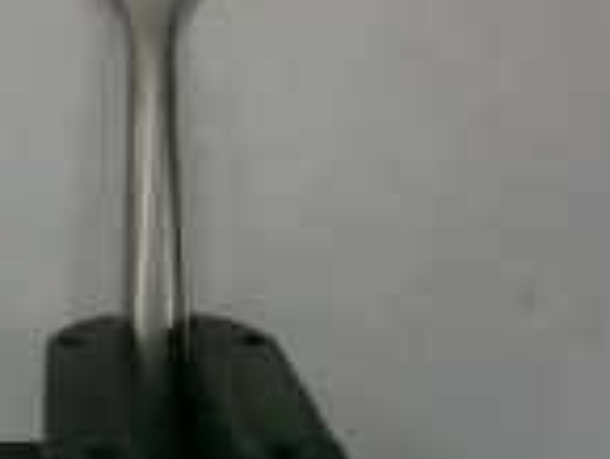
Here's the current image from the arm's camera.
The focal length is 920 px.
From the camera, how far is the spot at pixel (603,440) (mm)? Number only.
124
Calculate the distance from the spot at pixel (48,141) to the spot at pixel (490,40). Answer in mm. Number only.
57
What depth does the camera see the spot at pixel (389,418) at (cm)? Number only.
11.8
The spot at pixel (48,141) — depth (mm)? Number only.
111
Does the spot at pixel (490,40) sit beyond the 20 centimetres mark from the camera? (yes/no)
No.
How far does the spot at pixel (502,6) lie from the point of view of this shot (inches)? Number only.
5.0
